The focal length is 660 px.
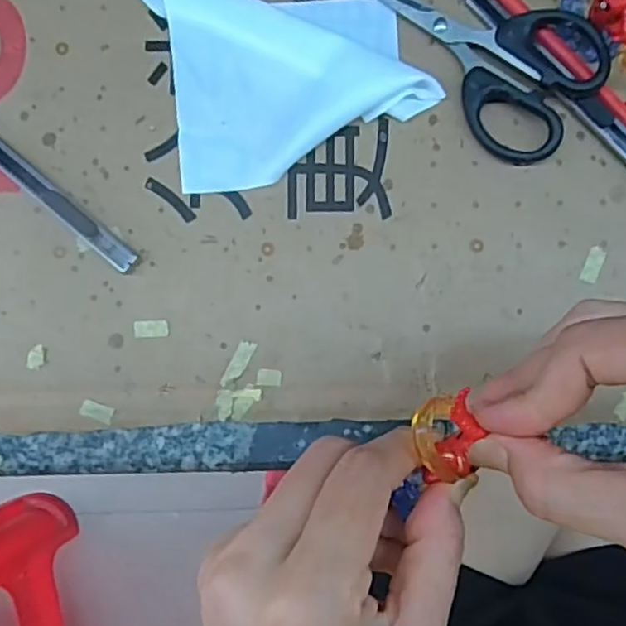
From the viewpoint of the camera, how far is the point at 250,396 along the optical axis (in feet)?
1.027

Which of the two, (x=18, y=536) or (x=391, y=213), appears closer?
(x=391, y=213)

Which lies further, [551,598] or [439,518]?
[551,598]

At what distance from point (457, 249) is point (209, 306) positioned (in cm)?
12.1

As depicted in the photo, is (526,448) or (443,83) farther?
(443,83)

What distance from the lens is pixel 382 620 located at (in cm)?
18.1

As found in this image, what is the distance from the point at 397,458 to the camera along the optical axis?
0.189m

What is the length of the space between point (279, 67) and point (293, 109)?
2.2 centimetres

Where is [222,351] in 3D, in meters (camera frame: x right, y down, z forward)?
(-0.043, 0.019, 0.316)

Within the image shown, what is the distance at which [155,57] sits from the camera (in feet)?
1.105

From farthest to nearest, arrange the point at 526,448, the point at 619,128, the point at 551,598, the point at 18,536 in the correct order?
the point at 18,536, the point at 551,598, the point at 619,128, the point at 526,448

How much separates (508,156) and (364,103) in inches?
2.87

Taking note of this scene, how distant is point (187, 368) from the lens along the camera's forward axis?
1.038ft

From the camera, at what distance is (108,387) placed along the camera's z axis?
12.55 inches

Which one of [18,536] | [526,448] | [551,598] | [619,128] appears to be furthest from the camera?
[18,536]

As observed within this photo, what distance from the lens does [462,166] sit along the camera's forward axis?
1.046 feet

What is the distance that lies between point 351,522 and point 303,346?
0.490ft

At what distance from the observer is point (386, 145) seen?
322mm

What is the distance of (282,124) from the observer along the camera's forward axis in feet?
1.065

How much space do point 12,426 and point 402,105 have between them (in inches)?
9.38

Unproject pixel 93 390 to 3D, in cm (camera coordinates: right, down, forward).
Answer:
(-10.4, 3.7, 31.9)

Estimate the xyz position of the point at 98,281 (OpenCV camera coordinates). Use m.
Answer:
(-0.101, -0.014, 0.323)

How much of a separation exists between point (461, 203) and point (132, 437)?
195 mm
